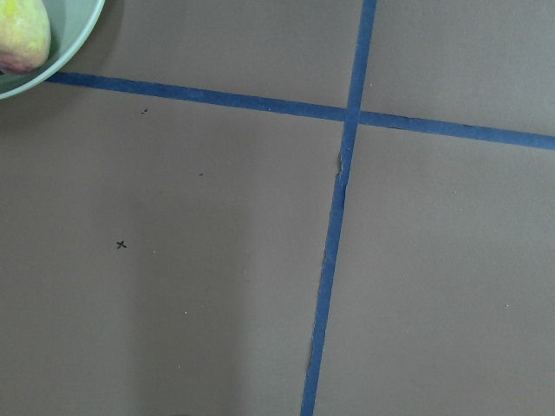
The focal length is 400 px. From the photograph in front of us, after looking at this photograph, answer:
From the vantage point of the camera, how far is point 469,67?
1.004 ft

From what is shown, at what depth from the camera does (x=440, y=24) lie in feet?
0.998

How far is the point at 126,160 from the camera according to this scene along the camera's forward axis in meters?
0.316

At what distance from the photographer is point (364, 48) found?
1.005 feet

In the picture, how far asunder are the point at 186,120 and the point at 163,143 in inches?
1.01

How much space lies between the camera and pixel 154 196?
0.318 meters

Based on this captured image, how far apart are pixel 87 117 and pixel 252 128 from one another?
13.0 cm

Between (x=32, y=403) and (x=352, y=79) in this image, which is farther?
(x=32, y=403)

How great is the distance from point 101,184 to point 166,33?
12.8cm

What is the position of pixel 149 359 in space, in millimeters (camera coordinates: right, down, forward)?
(-105, 125, 327)

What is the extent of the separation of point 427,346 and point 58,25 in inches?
14.89

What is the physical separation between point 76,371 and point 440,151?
1.124ft

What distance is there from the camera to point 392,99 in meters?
0.309

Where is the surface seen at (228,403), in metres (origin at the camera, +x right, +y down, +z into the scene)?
(-0.041, 0.162, 0.329)

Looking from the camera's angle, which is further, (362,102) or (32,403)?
(32,403)

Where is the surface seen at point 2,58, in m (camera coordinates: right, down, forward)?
(-0.181, -0.097, 0.261)

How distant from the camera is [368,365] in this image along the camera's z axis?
1.064 ft

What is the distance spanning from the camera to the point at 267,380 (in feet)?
1.072

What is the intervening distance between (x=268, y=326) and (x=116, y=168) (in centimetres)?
17.4

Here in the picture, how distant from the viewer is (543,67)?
305 mm
